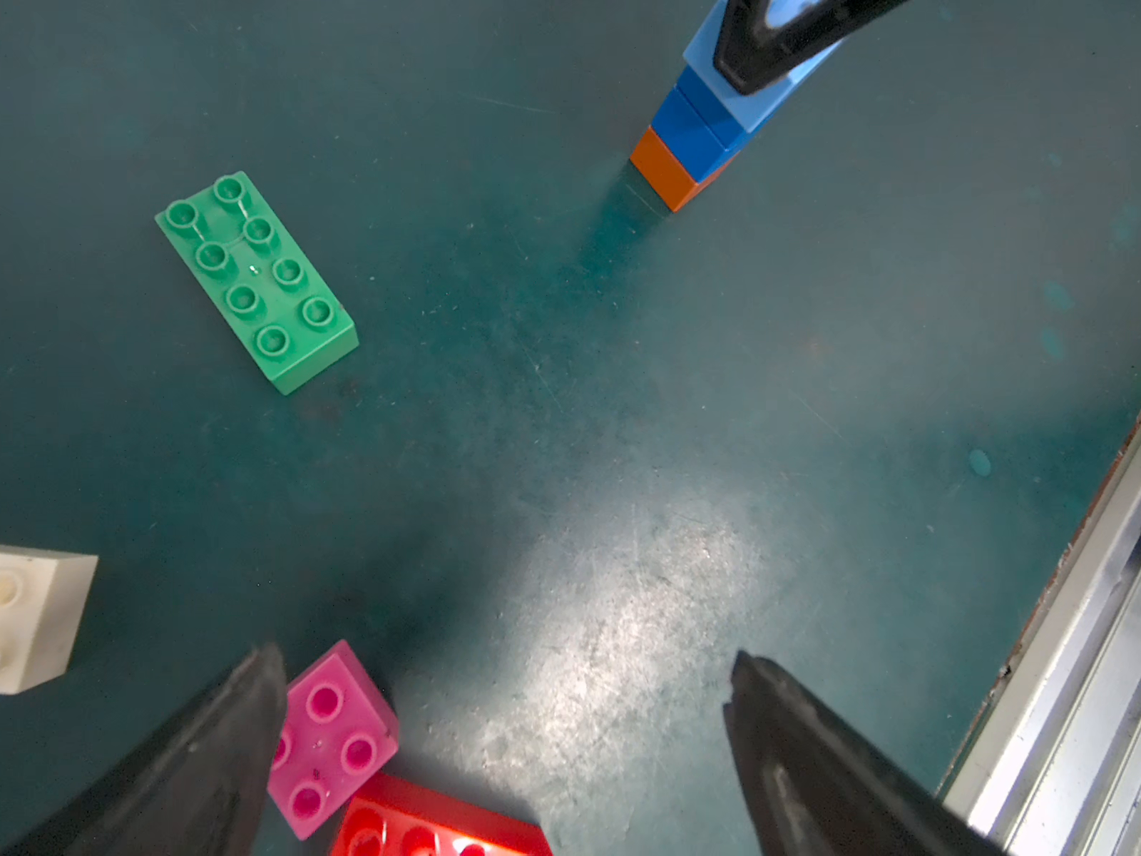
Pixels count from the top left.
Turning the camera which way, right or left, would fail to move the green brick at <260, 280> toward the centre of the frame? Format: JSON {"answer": "right"}
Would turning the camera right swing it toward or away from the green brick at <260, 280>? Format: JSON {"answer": "away from"}
